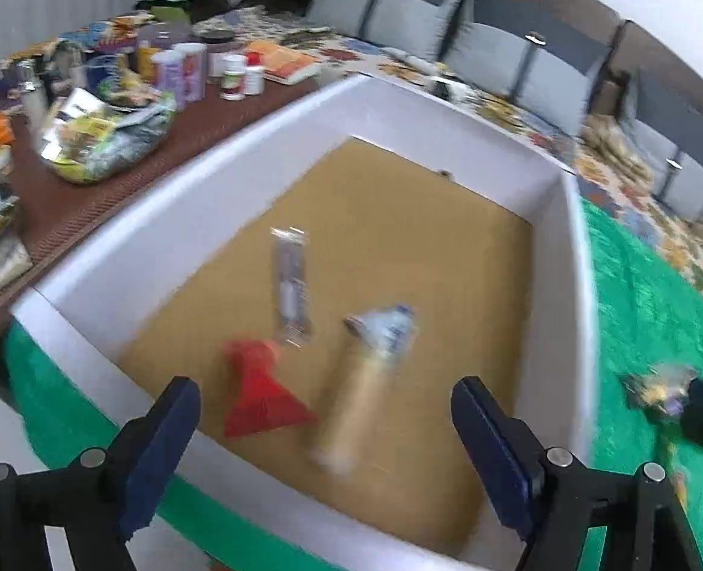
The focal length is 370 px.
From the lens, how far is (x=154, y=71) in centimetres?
52.0

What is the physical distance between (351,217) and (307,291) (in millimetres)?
112

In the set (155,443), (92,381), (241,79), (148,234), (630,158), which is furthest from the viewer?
(630,158)

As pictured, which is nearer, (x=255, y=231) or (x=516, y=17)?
(x=255, y=231)

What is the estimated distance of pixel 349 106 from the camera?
42.1 cm

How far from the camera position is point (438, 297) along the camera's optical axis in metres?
0.342

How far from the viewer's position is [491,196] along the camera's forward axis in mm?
477

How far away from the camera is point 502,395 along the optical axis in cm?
28.8

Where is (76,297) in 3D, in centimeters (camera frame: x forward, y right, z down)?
(16.8, -15.5, 0.7)

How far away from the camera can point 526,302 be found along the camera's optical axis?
36.8cm

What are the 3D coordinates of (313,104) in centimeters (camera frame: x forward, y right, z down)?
(33.7, -3.6, -18.0)

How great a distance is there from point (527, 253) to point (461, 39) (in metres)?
1.103

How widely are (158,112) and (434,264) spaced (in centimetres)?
46.4

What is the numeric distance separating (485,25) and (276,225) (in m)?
1.244

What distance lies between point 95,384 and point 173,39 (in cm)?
72.3

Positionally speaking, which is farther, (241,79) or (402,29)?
(402,29)

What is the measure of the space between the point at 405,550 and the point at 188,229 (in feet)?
0.797

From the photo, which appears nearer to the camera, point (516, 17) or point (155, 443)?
point (155, 443)

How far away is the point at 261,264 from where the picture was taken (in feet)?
1.017

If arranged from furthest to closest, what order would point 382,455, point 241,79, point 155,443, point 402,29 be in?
point 402,29
point 241,79
point 382,455
point 155,443

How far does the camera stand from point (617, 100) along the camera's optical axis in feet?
3.390

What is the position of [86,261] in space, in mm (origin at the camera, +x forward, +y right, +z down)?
(173, -151, -14)

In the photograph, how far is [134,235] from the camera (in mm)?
198
